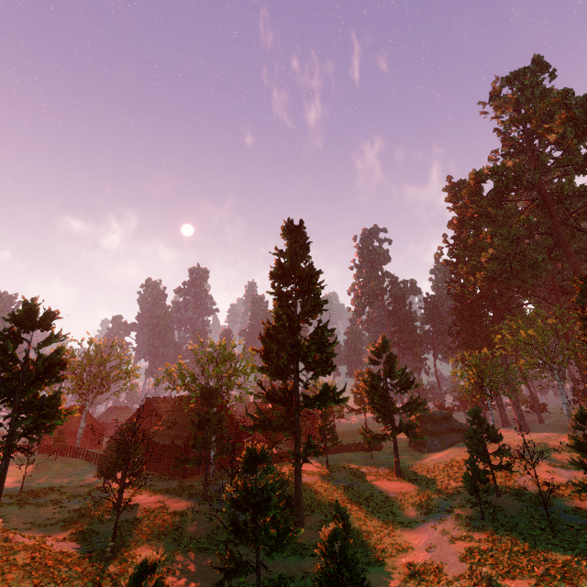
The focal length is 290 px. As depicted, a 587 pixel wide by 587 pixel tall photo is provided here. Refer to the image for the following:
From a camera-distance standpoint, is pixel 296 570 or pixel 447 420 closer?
pixel 296 570

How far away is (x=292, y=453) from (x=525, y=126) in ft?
185

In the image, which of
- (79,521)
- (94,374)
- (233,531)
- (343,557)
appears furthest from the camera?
(94,374)

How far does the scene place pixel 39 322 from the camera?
17344 millimetres

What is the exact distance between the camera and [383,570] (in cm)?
1605

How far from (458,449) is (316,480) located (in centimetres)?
1687

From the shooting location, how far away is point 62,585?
11.7 meters

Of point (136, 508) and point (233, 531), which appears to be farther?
point (136, 508)

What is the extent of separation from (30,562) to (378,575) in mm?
16304

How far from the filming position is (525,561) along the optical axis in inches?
554

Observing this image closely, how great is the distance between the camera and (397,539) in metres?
19.3

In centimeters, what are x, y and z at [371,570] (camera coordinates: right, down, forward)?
(428, 1510, 1603)

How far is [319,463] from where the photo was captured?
34.9m

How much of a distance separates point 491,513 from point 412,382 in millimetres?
12583

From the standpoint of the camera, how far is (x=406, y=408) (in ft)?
99.0

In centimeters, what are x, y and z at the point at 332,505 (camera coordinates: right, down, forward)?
(322, 1757, 2428)

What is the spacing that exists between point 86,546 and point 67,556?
8.35ft

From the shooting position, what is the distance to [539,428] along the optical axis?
4291 centimetres

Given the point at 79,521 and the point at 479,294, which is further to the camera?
the point at 479,294

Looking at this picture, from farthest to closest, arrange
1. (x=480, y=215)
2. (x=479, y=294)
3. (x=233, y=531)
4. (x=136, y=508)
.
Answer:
(x=479, y=294), (x=480, y=215), (x=136, y=508), (x=233, y=531)

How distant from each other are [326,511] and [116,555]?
14827 millimetres

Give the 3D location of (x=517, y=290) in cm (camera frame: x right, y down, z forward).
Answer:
(3916, -56, 5125)

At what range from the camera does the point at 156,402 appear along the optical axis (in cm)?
4809
